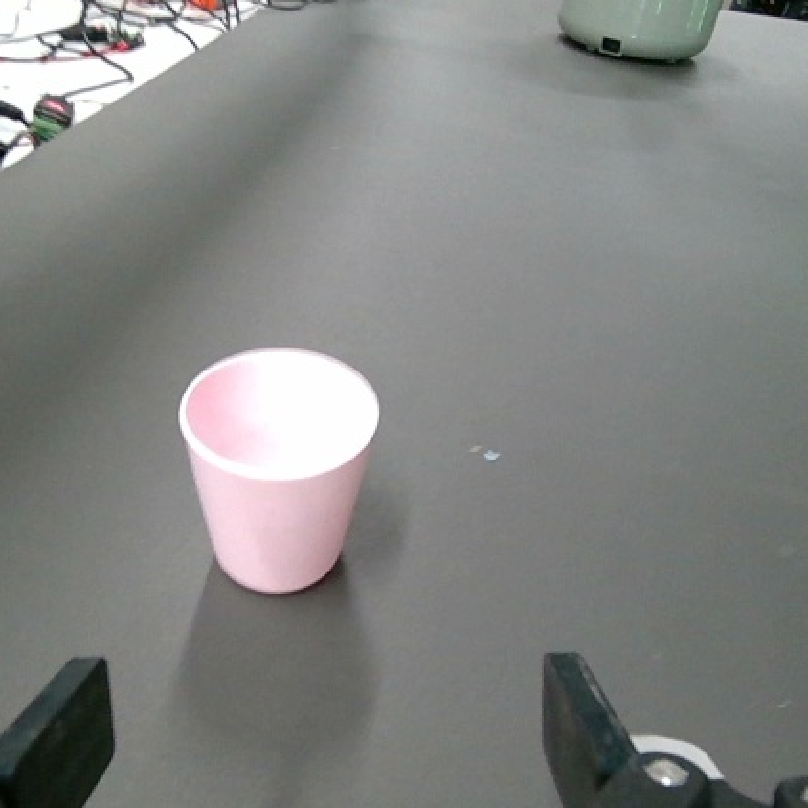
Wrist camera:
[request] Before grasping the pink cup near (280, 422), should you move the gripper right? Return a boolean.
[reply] false
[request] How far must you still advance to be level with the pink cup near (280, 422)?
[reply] 6.4 inches
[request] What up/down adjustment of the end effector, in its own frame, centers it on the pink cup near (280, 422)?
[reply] up: 1.9 inches
